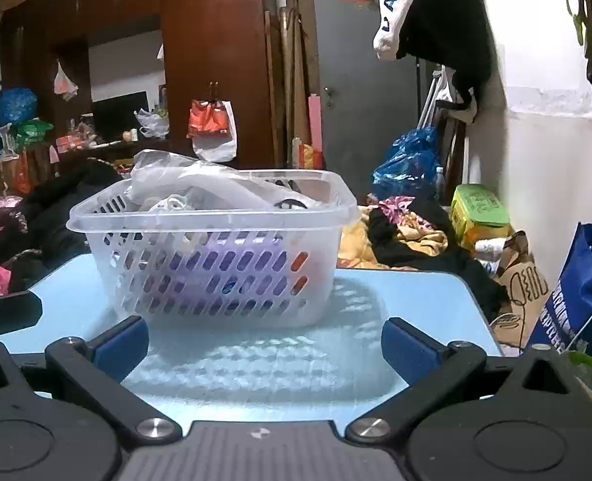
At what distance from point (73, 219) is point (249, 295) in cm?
18.2

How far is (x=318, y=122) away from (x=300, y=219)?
98.09 inches

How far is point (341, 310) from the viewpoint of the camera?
38.6 cm

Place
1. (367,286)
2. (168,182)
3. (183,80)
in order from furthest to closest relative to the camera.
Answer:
(183,80)
(367,286)
(168,182)

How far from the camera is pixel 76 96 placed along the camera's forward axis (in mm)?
2691

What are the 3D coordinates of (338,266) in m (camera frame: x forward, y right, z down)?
(1.049, 0.123, 0.075)

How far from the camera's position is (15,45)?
7.480 ft

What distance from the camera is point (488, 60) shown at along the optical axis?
108.7cm

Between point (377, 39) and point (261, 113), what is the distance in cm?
133.4

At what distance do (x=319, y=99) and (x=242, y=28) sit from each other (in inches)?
29.91

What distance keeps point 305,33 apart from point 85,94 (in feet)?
6.759

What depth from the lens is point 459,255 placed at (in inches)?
41.09

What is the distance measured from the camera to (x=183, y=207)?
35.0cm

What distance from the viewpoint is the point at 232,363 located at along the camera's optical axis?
1.005 feet

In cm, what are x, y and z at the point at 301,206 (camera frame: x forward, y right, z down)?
(38.0, 0.6, -3.6)

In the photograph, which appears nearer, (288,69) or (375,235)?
(375,235)

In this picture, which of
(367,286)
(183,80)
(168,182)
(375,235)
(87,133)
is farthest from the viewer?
(87,133)

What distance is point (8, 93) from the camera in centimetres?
218.9

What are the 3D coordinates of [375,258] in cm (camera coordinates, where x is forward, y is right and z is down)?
(110.2, 24.3, 5.4)

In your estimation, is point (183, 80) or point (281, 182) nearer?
point (281, 182)

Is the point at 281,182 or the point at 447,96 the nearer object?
the point at 281,182

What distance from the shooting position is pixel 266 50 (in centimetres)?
219.5

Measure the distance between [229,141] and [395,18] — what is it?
1.573 meters
